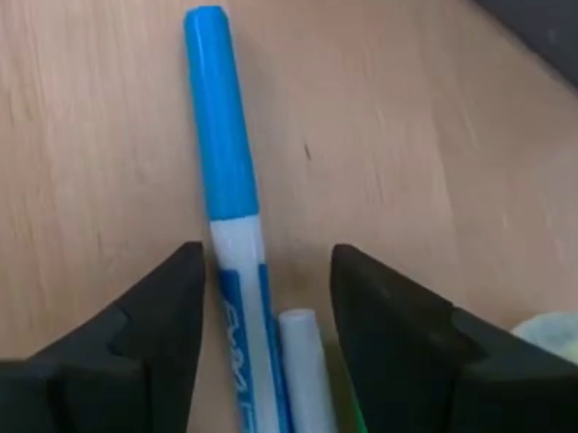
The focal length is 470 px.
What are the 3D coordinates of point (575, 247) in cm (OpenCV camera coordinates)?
(7.4, 0.8, 13.4)

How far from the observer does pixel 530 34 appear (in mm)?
128

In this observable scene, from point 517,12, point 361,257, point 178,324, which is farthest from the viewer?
point 517,12

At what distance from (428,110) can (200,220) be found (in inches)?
2.52

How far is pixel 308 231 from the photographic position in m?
0.114

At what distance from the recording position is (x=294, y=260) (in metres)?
0.113

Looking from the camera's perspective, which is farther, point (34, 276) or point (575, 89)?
point (575, 89)

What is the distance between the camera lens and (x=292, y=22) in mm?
115

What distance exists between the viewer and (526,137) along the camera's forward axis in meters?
0.131

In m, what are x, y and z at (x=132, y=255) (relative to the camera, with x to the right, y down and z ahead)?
(-0.035, 0.009, 0.102)

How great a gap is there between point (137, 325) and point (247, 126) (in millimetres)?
59

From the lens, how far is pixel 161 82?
0.105m

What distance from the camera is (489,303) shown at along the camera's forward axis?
127mm

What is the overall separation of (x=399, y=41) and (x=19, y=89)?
92mm

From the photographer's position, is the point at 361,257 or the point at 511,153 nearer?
the point at 361,257

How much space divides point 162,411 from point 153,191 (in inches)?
1.97

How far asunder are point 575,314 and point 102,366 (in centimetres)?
11.4

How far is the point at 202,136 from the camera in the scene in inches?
3.96

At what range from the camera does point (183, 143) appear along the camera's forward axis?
106mm

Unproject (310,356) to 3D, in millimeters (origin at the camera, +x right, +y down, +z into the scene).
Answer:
(4, 31, 106)

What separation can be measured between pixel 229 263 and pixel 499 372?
0.056m

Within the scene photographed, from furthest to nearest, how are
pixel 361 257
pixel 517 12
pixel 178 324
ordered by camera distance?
pixel 517 12
pixel 361 257
pixel 178 324

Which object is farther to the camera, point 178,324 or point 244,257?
point 244,257
